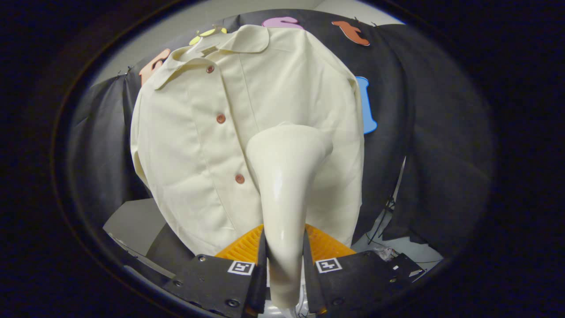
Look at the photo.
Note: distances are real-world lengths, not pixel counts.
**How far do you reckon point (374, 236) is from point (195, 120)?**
Approx. 145.4 centimeters

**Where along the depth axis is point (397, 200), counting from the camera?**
Approx. 77.0 centimeters

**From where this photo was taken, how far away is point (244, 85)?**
Approx. 16.5 centimeters

